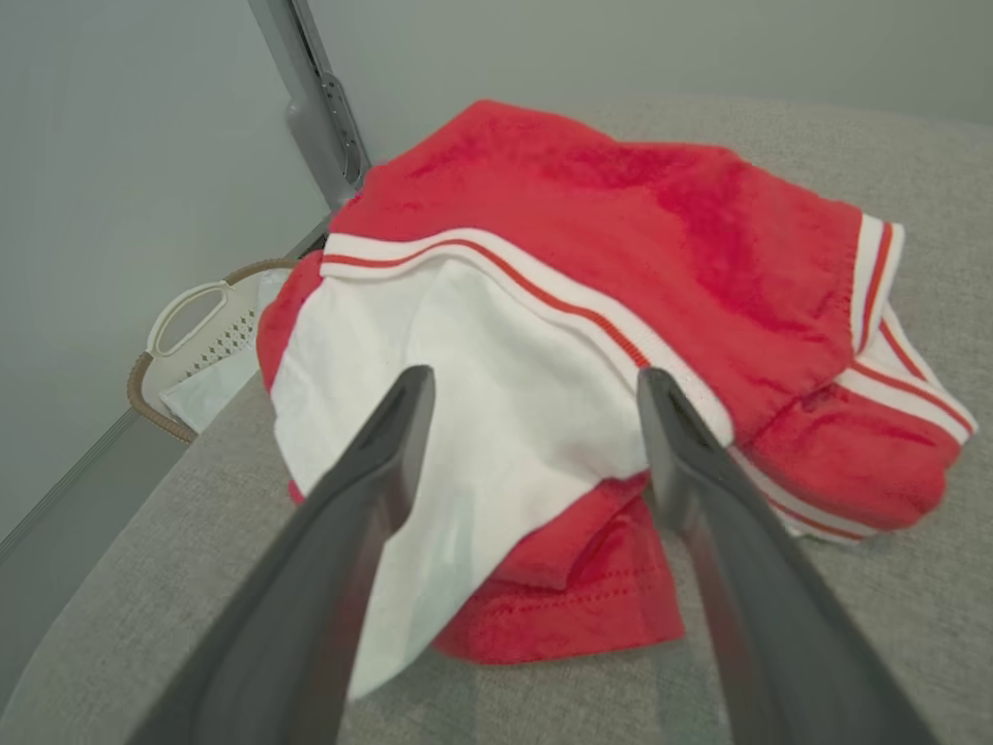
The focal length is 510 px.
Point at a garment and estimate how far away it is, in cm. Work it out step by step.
Position in the image: (686, 260)
Edge pixels: (280, 454), (892, 281)
Apparent size = sqrt((892 - 280)**2 + (454 - 281)**2) = 636 px
Real size ~ 20.1 cm
Distance from the camera = focal length * real size / apparent size = 510 * 20.1 / 636 = 16.1 cm
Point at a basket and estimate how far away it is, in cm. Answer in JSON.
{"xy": [189, 331], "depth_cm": 58.8}
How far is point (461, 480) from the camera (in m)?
0.13
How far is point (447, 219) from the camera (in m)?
0.17
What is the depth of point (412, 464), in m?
0.09
